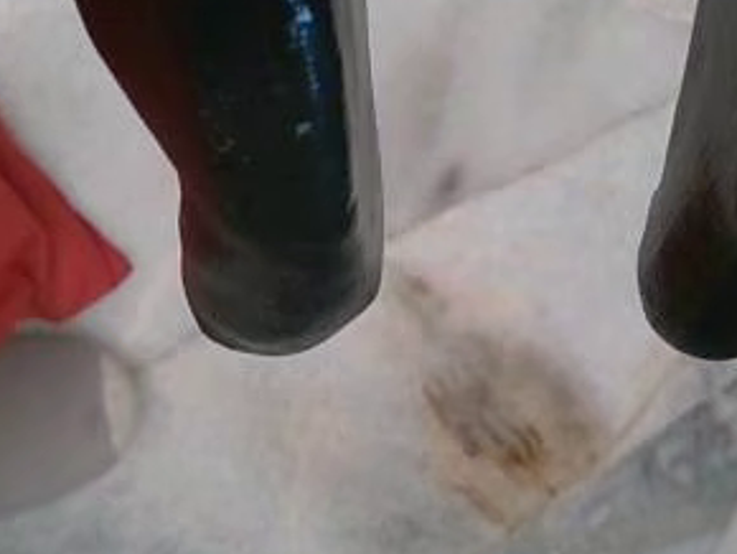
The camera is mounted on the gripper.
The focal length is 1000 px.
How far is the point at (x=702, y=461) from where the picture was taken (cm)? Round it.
That's 78 cm.
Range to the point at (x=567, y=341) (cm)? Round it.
Roughly 71 cm from the viewpoint.
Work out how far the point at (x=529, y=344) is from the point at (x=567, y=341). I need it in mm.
My estimate is 30 mm.
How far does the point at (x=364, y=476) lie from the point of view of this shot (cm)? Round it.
70 cm, roughly.
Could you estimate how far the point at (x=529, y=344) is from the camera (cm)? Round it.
Roughly 70 cm from the viewpoint.
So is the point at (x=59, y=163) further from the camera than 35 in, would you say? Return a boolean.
false
